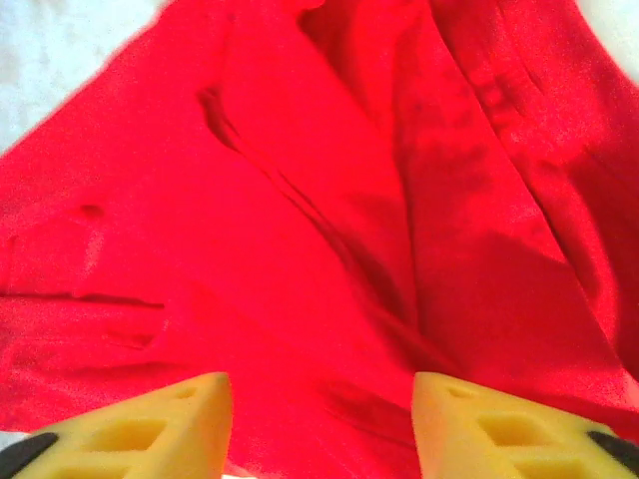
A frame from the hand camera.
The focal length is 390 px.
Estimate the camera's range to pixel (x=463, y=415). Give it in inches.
2.7in
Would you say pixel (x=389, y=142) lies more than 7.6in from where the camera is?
no
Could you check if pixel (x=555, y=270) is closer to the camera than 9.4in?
yes
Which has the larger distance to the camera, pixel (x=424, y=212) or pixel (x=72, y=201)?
pixel (x=72, y=201)
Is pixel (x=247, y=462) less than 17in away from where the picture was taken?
yes
